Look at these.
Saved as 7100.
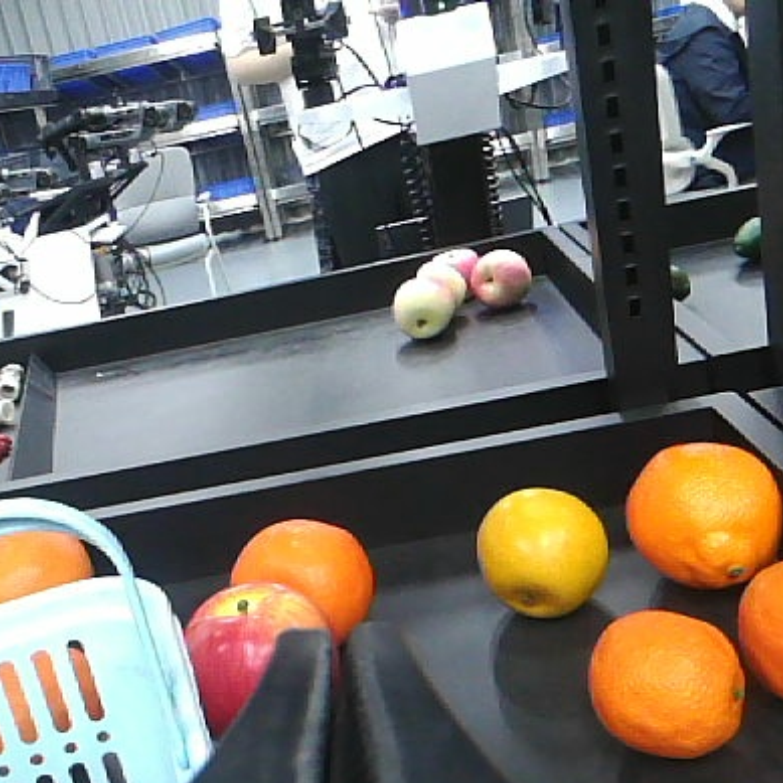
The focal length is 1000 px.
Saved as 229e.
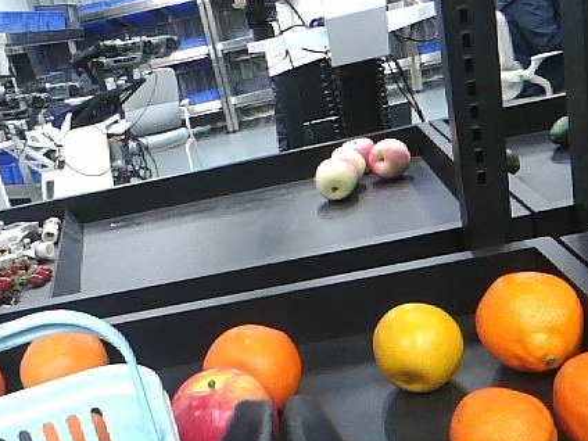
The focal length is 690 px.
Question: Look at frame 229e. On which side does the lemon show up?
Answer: Right

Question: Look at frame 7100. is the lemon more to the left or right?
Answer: Right

